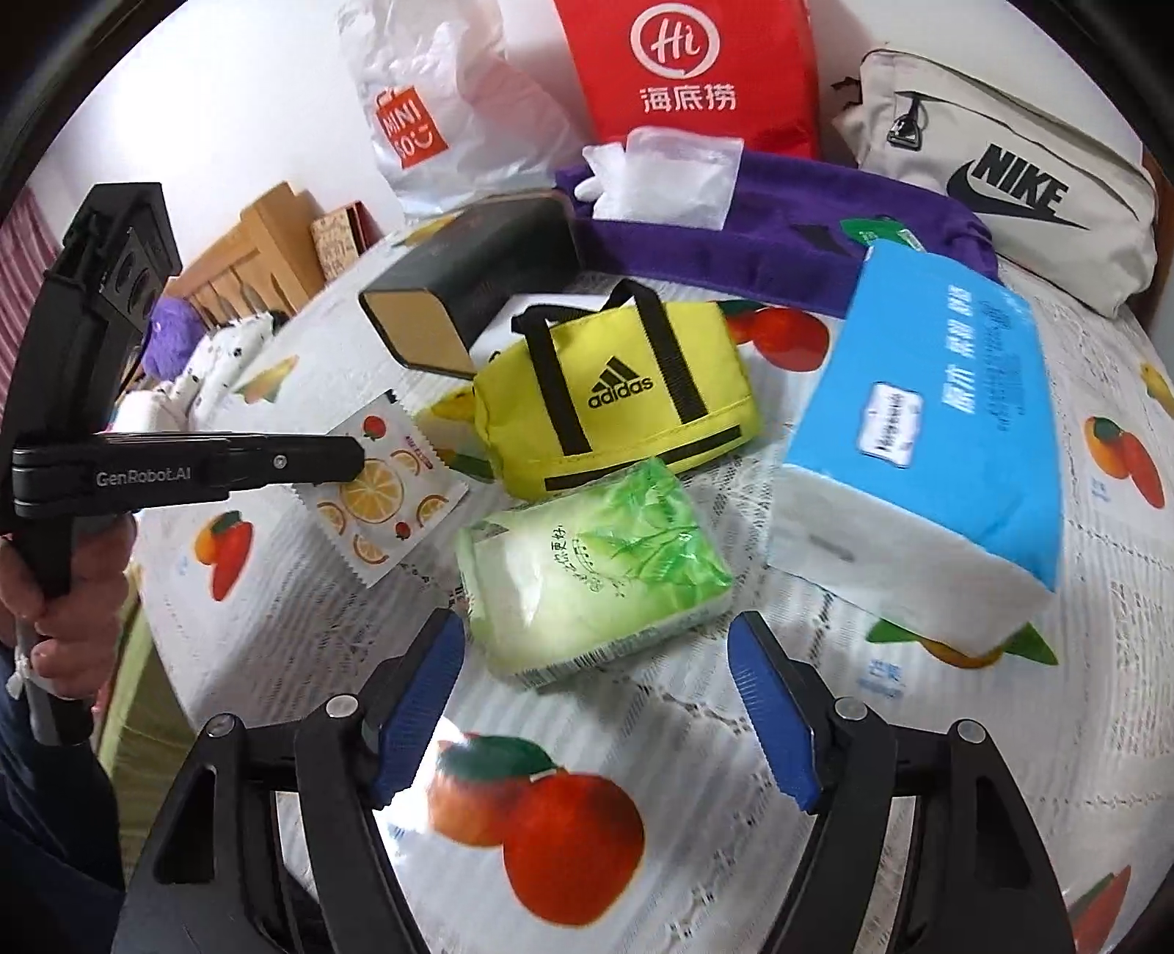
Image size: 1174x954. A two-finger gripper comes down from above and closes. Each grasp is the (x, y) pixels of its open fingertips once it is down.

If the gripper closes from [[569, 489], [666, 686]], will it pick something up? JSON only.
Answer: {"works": true}

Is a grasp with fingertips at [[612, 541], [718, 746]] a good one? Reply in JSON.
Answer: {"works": false, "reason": "finger_hits_object"}

